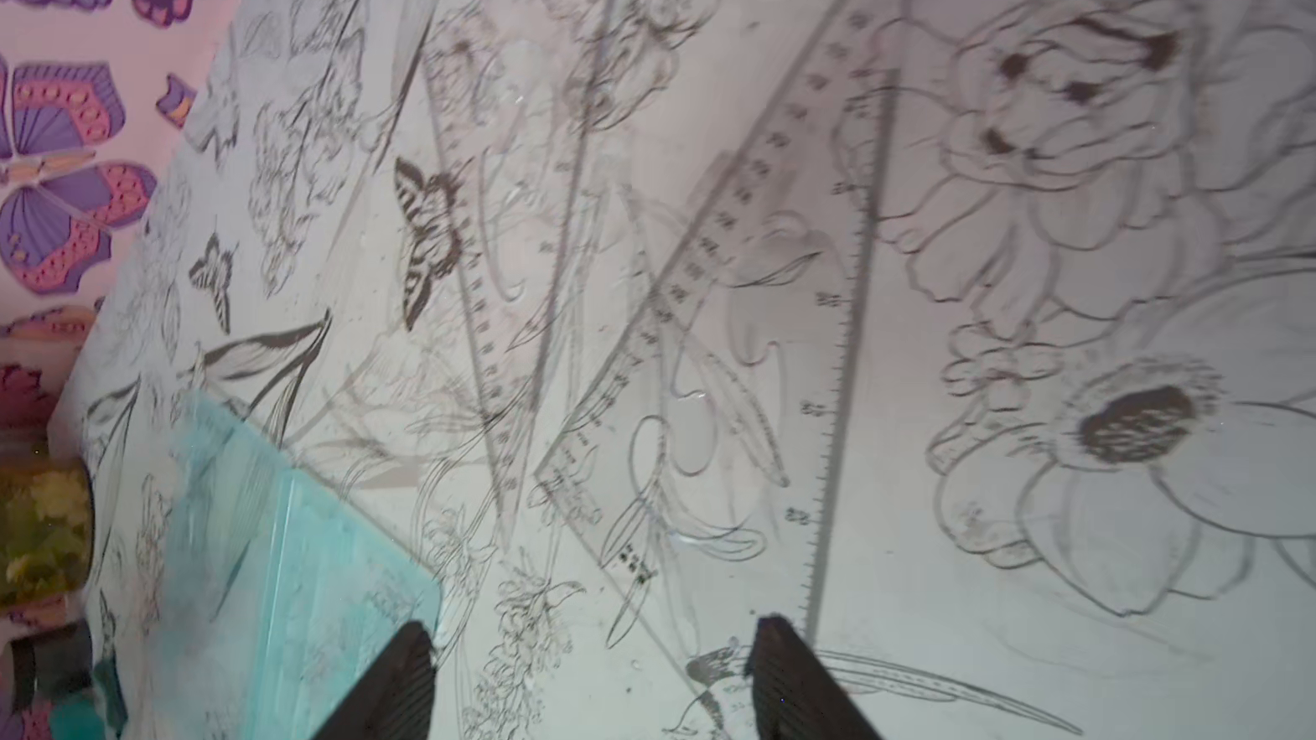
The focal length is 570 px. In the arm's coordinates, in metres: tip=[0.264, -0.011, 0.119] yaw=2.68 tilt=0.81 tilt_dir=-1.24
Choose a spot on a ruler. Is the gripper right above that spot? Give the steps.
Ruler: pixel (691, 463)
Spot straight below the gripper: (798, 523)
Gap right in the image ≈ -0.038 m
Gap up in the image ≈ 0.015 m
Image right, in the arm's axes = (cos(yaw), sin(yaw)) = (cos(2.68), sin(2.68)) = (-0.895, 0.445)
Image up, in the arm's axes = (-sin(yaw), cos(yaw)) = (-0.445, -0.895)
Move = gap right × image right + gap up × image up = -0.038 × (-0.895, 0.445) + 0.015 × (-0.445, -0.895) = (0.027, -0.030) m
Goal = tip + move = (0.264, -0.011) + (0.027, -0.030) = (0.291, -0.041) m
Length of the move = √(0.027² + (-0.030)²) = 0.040 m
Lined up (within 0.02 m)? 0.040 ≥ 0.02, so no
